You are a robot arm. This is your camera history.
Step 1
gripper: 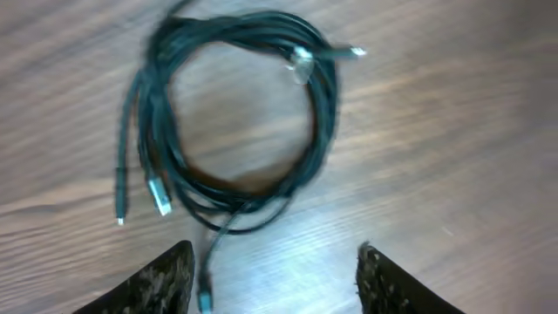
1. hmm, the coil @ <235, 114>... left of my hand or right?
left
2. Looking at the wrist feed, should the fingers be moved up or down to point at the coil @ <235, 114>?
up
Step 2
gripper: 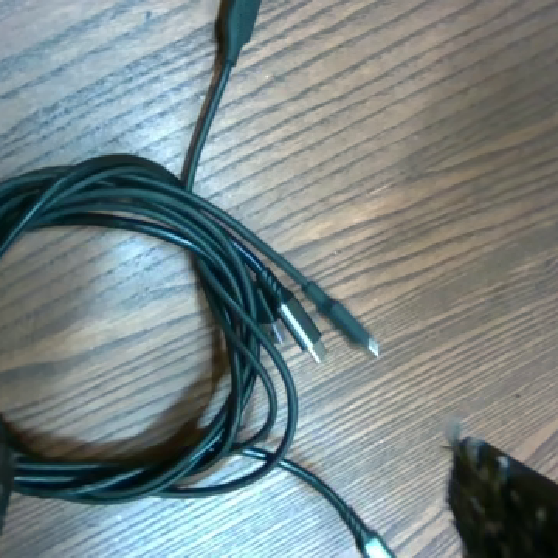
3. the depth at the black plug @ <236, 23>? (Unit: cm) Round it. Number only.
20
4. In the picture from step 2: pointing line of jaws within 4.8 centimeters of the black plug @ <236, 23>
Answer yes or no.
no
